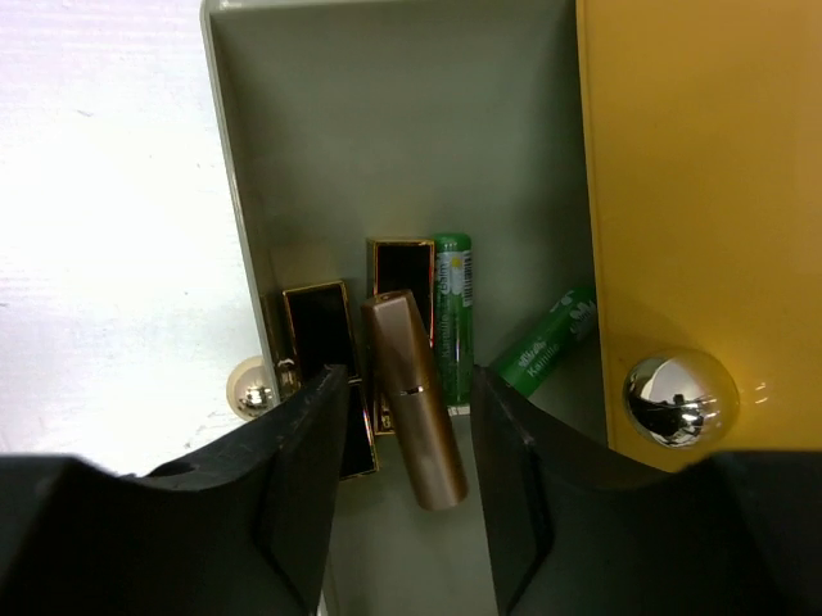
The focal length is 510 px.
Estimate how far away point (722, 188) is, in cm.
10.2
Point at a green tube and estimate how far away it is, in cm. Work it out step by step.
Pixel: (527, 365)
Opposite edges: (538, 325), (565, 352)
Size in pixels = √((565 − 538)² + (352 − 325)²) = 38 px
Actual size ≈ 1.6 cm
Depth = focal length × actual size ÷ size in pixels = 510 × 1.6 ÷ 38 = 21.5 cm
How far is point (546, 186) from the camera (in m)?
0.20
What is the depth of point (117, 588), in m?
0.04
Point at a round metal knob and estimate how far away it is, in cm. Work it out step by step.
Pixel: (681, 397)
Opposite edges: (669, 352), (692, 444)
Size in pixels = √((692 − 669)² + (444 − 352)²) = 95 px
Actual size ≈ 2.0 cm
Depth = focal length × actual size ÷ size in pixels = 510 × 2.0 ÷ 95 = 10.7 cm
